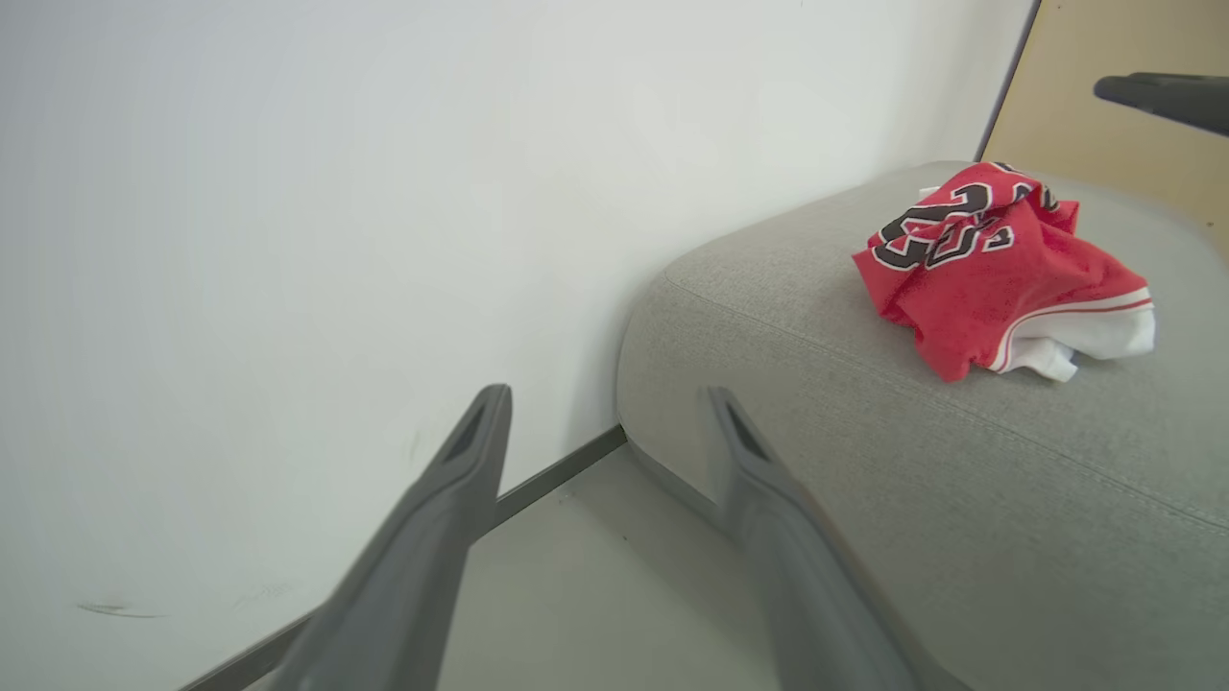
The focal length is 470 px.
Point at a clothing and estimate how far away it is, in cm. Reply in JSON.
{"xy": [1009, 294], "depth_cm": 31.0}
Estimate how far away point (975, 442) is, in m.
0.332
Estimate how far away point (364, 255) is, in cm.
37.4
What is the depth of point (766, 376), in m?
0.436
